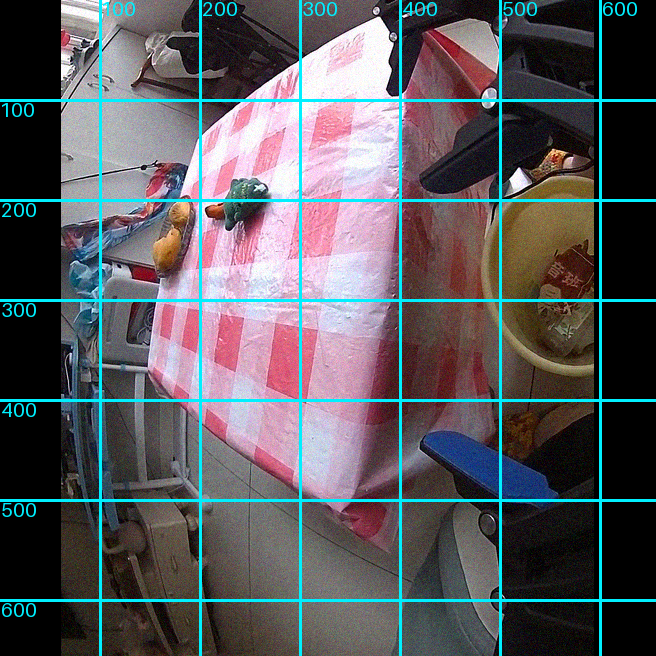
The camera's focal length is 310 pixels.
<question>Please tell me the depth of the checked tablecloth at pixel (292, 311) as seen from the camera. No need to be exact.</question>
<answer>26 cm.</answer>
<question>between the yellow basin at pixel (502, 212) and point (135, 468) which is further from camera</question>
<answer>Point (135, 468).</answer>
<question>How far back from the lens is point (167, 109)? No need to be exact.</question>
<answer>111 cm.</answer>
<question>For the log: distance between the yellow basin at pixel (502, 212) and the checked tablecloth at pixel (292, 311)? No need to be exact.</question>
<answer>26 cm.</answer>
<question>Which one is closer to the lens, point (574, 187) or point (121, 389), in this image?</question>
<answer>Point (574, 187).</answer>
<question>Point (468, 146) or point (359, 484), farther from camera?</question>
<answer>Point (359, 484).</answer>
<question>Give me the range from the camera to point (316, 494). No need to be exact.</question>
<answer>21 cm.</answer>
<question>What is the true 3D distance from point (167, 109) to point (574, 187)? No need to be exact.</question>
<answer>166 cm.</answer>
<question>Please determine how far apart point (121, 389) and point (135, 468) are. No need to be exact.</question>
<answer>43 cm.</answer>
